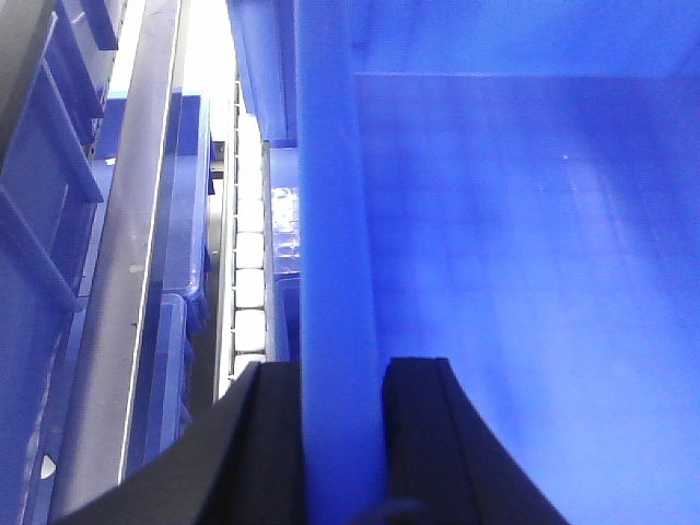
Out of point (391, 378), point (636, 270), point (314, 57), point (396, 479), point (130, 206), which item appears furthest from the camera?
point (130, 206)

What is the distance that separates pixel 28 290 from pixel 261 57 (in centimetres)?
20.1

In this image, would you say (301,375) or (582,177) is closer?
(301,375)

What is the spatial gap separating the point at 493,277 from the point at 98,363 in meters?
0.267

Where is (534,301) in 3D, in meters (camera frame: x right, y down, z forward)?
(0.104, 0.033, 0.285)

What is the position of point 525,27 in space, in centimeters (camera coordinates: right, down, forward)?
(10.8, -12.0, 31.1)

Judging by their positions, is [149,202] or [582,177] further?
[149,202]

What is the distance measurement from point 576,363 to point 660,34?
0.200 meters

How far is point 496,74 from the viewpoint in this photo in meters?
0.348

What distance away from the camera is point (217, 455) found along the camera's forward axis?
7.9 cm

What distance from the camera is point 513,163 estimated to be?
32.1 centimetres

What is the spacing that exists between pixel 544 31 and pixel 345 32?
20.5cm

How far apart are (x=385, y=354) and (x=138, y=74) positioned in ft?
1.373

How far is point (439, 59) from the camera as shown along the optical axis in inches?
13.11

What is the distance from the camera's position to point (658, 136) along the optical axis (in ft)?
1.104

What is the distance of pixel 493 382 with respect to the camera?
0.263 metres

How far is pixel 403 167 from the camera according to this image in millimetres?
317

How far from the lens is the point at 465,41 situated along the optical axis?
0.319m

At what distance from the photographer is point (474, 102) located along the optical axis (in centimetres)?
33.8

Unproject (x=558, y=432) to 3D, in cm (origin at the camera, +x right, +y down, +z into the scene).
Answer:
(10.5, 9.2, 25.9)

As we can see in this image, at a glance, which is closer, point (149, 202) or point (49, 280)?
point (49, 280)

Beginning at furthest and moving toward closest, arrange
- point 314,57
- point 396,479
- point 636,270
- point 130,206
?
point 130,206 → point 636,270 → point 314,57 → point 396,479

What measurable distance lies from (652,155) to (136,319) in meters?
0.363
